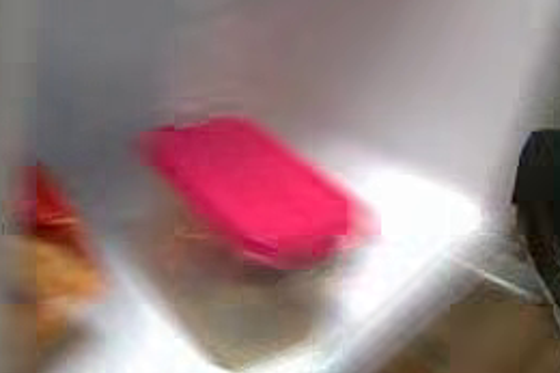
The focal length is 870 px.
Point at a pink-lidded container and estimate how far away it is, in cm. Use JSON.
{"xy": [253, 225], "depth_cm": 34.5}
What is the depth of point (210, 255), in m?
0.36
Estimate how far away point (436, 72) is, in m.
0.51
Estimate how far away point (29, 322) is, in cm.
32.4
